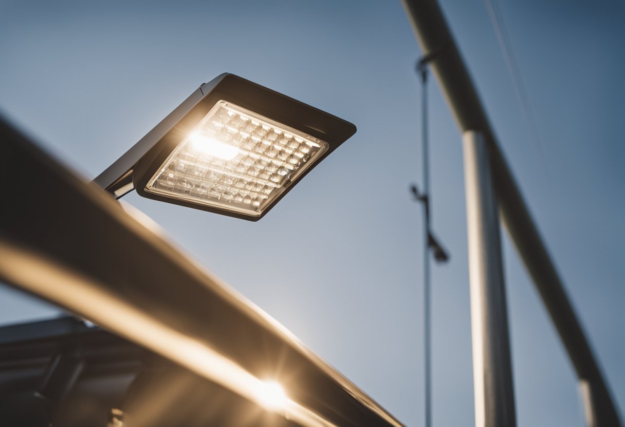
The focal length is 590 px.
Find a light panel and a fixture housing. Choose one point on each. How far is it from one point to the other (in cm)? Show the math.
Light panel: pixel (236, 161), depth ≈ 98.0 cm
Fixture housing: pixel (228, 150), depth ≈ 95.1 cm
Offset across the image ≈ 1.8 cm
Depth offset = 98.0 - 95.1 = 2.9 cm
Distance = √(offset across the image² + depth offset²) = √(1.8² + 2.9²) = 3.4 cm
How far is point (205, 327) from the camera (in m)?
0.502
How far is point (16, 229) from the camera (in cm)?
40.8
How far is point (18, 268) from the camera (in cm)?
41.3
